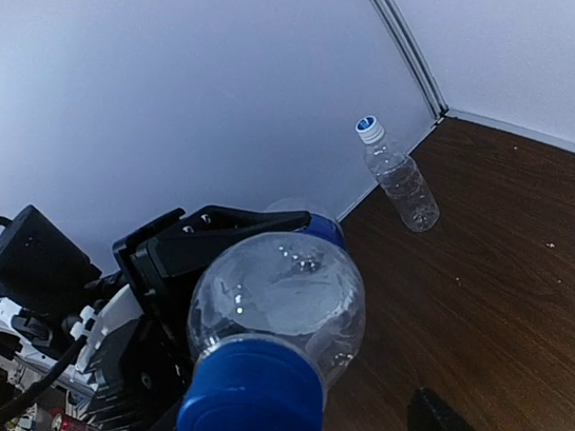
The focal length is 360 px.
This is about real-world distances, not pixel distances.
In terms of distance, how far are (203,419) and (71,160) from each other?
1.886 ft

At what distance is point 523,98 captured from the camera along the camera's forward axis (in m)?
0.502

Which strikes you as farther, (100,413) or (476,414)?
(476,414)

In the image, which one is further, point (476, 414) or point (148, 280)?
point (476, 414)

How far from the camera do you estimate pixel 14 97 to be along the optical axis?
43.2 cm

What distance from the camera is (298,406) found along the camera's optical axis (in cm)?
6.2

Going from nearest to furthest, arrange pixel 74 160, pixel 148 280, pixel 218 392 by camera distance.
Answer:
pixel 218 392
pixel 148 280
pixel 74 160

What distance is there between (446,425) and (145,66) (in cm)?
58.3

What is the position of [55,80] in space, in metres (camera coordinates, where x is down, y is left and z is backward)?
(-0.211, 0.364, -0.452)

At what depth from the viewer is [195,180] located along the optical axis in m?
0.609

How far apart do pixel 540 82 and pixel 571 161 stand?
135mm

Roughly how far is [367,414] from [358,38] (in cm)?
63.6

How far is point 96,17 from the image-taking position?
44.1cm

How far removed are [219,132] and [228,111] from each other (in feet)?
0.127

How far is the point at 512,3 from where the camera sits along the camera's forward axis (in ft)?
1.241

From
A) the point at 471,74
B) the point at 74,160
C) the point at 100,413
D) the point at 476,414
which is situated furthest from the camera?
the point at 471,74

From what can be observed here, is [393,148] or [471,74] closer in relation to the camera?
[393,148]

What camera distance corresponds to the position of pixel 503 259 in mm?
421

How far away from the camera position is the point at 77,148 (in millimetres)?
506

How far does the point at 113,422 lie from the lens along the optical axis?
0.347 ft

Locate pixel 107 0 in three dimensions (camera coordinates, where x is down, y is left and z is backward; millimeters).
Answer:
(-331, 281, -436)

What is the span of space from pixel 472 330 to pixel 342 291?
371 mm

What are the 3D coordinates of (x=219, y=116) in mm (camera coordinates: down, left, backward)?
(-167, 114, -583)
